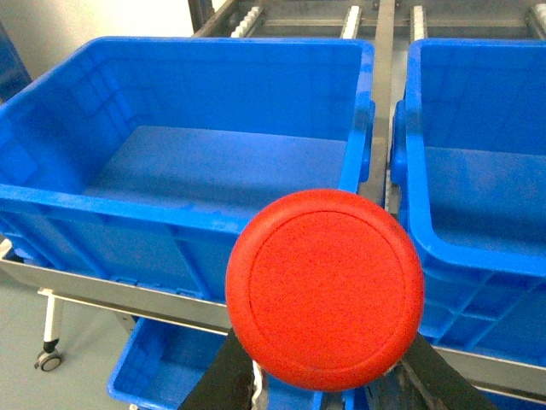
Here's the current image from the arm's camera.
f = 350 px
closer one? the castor at 48,361 / the red button at 324,289 The red button
i need the depth for the spot at pixel 466,125
(Unit: mm) Roughly is fine. 481 mm
I'd like the distance from the camera to the spot at pixel 138,166. (Unit: mm) Roughly is fine. 553 mm
How far does the spot at pixel 485,212 lie from the point of view of this shot? (Unit: mm) Roughly is fine. 446 mm
